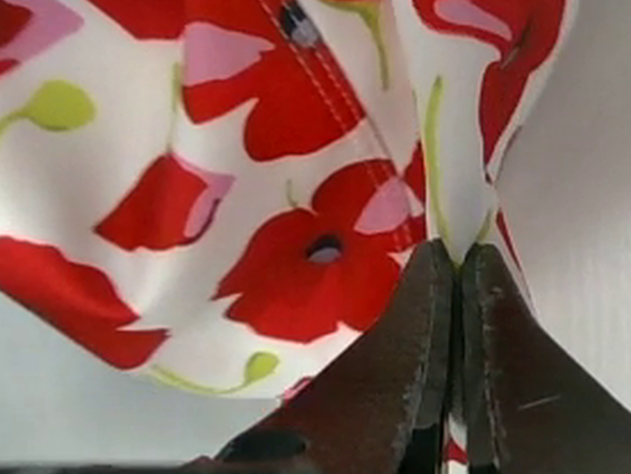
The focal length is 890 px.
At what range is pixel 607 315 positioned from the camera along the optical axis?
233 millimetres

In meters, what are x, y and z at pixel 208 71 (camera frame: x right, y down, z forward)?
(-0.022, -0.035, 0.198)

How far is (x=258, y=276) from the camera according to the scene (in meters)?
0.21

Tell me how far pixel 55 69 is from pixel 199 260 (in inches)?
2.05

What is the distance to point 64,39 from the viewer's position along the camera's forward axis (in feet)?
0.69

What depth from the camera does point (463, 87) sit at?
0.510 feet

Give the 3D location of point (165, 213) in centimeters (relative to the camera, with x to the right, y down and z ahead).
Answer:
(-3.3, -0.5, 20.8)

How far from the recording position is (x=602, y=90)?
22.5 centimetres

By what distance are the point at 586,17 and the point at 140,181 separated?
0.12 m

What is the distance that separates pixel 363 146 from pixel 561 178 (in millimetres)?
64

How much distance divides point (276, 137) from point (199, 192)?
0.069 ft

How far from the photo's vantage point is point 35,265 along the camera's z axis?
0.678 ft

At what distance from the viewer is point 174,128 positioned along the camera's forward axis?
205 mm

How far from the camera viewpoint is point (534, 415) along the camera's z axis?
0.09m

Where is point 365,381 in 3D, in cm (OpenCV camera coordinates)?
(0.6, 1.6, 9.8)

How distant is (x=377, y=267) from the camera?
208 millimetres

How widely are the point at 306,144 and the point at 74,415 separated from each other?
0.20 metres
